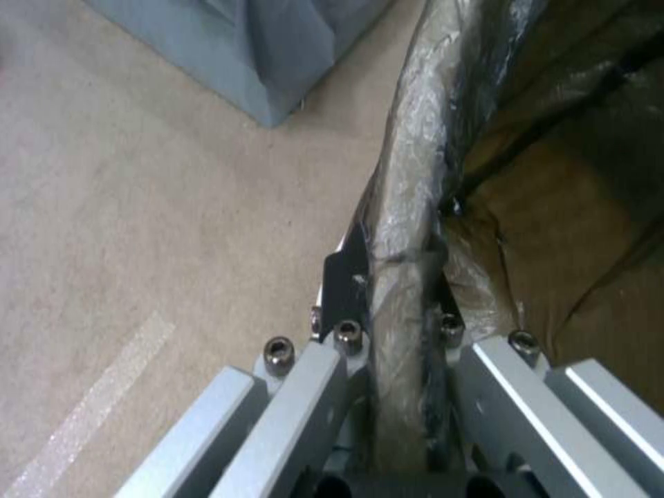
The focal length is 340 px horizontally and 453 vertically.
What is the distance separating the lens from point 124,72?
0.771 metres

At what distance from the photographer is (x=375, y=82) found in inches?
29.26

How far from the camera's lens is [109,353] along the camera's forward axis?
1.618 ft

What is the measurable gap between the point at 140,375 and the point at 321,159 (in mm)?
406

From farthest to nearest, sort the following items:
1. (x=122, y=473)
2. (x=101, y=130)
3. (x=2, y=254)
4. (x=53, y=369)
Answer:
(x=101, y=130), (x=2, y=254), (x=53, y=369), (x=122, y=473)

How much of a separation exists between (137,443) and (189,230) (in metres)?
0.261

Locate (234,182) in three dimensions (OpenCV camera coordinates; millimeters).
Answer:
(-185, -99, 631)

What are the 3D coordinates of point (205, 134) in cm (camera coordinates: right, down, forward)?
(-25.9, -18.1, 68.4)

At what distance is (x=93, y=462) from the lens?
1.415 ft

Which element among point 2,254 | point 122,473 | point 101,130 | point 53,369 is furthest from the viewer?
point 101,130

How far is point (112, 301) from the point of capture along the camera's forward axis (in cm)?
53.0

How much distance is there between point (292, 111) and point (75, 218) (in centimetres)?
43.1

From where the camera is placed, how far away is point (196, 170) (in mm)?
644

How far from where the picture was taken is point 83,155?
2.182ft

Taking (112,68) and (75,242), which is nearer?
(75,242)

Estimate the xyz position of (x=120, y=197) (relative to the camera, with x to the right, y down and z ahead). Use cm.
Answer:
(-39.3, -7.8, 62.0)

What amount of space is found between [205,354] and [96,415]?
0.497ft

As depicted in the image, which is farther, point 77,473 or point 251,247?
point 251,247

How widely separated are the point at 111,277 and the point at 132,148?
0.226 m

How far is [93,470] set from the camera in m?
0.427

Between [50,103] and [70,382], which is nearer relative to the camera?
[70,382]

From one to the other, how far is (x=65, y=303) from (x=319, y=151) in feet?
1.535

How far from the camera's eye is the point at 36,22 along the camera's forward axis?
0.860 m
